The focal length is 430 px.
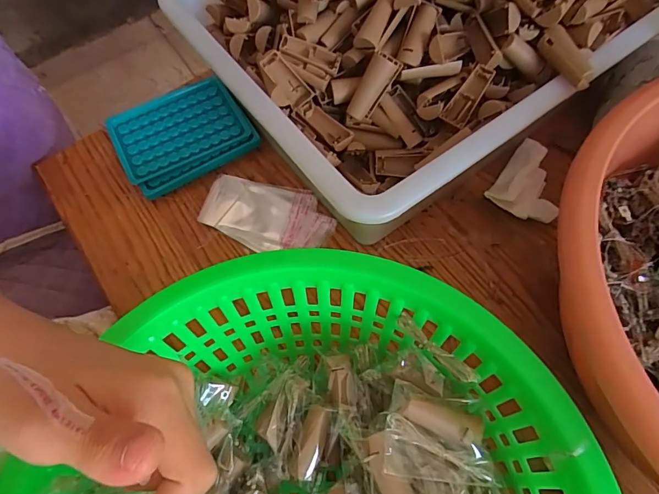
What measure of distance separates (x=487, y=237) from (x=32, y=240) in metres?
0.541

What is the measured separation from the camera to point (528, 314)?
37.2 cm

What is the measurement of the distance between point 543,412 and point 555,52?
255 mm

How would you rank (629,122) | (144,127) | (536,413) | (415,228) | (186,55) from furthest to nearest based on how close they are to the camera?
(186,55) > (144,127) > (415,228) > (629,122) > (536,413)

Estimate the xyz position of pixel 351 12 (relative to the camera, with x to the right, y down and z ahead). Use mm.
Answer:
(18, -192, 348)

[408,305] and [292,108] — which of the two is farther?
[292,108]

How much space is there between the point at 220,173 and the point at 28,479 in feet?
0.981

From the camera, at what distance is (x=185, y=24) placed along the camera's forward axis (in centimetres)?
37.2

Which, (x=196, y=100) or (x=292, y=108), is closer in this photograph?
(x=292, y=108)

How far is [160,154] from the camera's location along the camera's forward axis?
1.453ft

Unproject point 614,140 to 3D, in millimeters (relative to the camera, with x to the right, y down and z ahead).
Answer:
(181, -68, 271)

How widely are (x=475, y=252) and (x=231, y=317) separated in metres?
0.232

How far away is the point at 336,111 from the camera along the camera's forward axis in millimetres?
364

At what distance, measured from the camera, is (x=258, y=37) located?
36.1 centimetres

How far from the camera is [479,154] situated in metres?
0.299

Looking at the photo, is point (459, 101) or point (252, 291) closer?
point (252, 291)

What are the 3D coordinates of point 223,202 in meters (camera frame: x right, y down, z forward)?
(-0.105, -0.044, 0.425)

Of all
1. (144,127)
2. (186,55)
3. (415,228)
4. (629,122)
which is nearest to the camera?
(629,122)

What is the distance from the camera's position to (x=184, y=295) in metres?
0.276

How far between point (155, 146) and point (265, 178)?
0.120 m

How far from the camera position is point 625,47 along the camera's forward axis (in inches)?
13.34

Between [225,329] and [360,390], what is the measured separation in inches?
4.27

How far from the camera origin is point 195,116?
46.0cm
